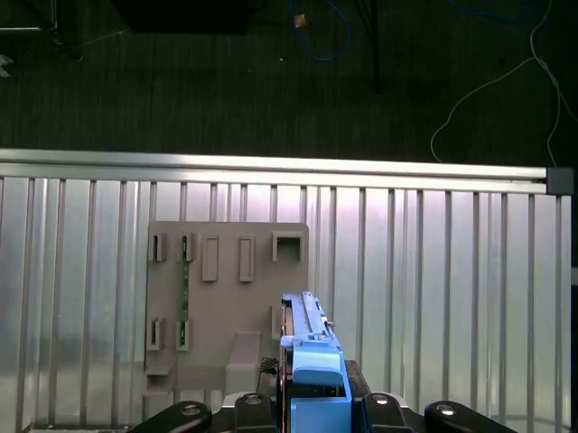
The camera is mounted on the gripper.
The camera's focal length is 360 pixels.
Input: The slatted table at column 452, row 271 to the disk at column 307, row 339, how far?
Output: roughly 40.9 centimetres
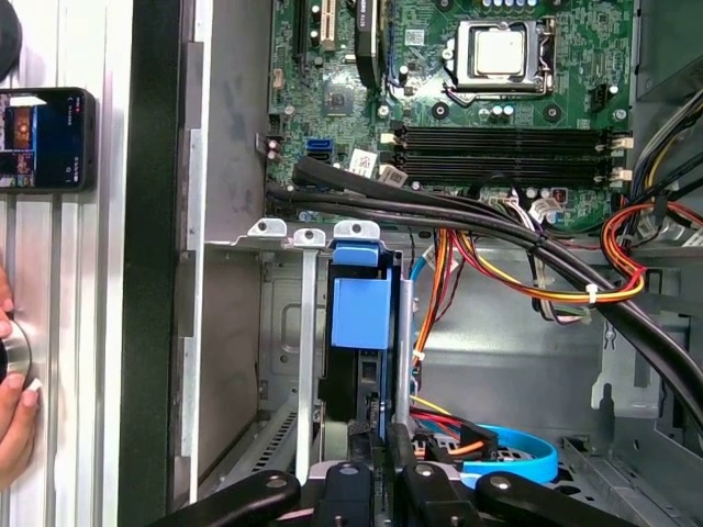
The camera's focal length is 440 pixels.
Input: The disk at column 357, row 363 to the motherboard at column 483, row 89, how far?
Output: roughly 22.1 centimetres
